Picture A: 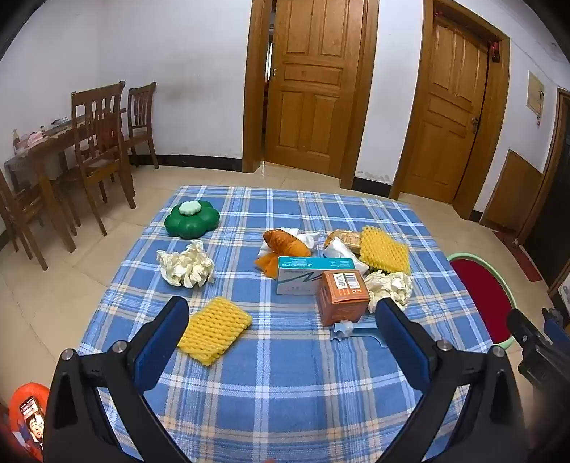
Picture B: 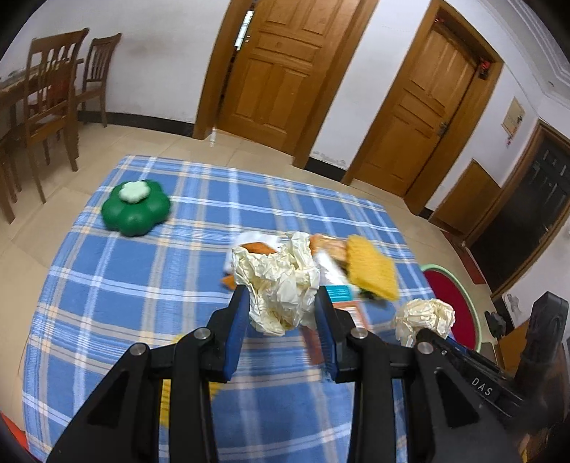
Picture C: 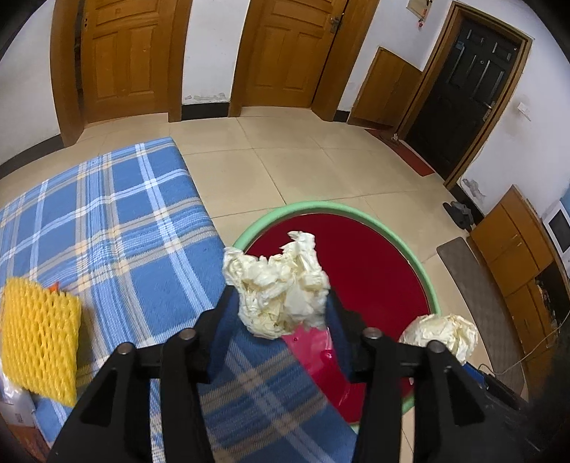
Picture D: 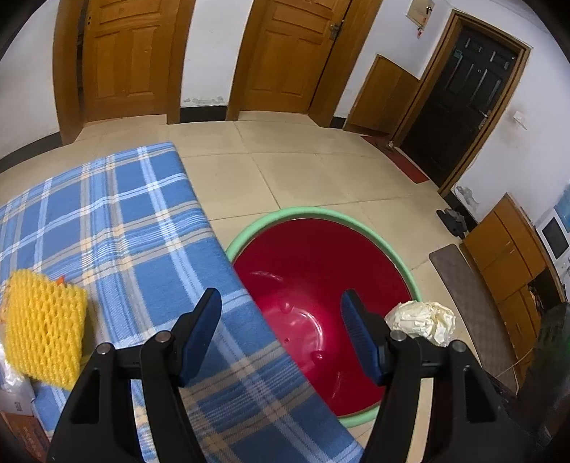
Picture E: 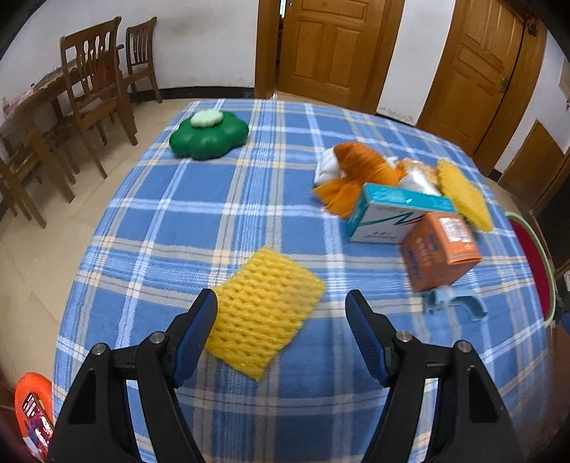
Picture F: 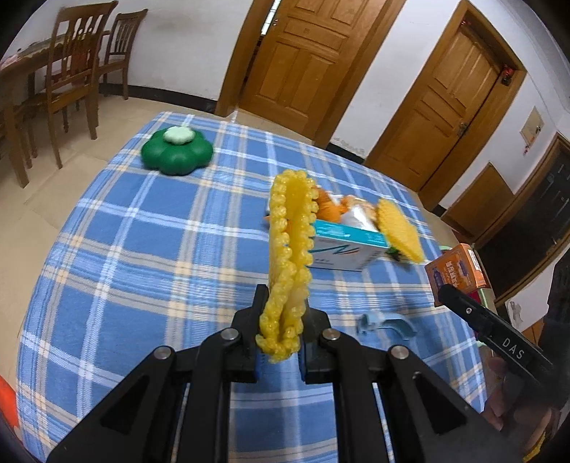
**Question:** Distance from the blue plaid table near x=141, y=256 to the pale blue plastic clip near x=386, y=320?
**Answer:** 0.24 m

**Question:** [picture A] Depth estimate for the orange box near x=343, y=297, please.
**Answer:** 0.21 m

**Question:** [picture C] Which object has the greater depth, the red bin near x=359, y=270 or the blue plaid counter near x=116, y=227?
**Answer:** the red bin

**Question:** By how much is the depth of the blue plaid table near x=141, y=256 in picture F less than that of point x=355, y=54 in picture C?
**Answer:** 1.19 m

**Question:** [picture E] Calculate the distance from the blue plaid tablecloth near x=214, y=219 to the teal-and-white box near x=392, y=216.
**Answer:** 0.14 m

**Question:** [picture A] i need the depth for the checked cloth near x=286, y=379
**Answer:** 0.18 m

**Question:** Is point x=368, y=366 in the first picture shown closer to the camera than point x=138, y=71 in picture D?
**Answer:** yep

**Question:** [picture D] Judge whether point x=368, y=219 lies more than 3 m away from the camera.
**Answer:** nope

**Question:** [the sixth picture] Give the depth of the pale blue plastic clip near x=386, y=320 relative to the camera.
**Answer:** 0.20 m

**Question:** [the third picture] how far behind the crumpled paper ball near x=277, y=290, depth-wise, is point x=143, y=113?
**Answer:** 1.20 m

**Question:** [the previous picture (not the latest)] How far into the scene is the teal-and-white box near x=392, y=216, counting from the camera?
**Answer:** 0.15 m

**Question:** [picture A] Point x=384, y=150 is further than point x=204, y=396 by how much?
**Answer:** 1.45 m

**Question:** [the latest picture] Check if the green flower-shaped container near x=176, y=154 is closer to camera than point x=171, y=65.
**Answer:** yep

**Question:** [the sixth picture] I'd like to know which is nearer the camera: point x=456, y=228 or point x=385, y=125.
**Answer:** point x=385, y=125

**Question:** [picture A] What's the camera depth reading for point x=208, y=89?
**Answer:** 1.56 m

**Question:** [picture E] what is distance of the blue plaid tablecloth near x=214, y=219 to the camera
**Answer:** 0.18 m

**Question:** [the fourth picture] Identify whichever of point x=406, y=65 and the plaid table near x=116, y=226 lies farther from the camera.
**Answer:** point x=406, y=65

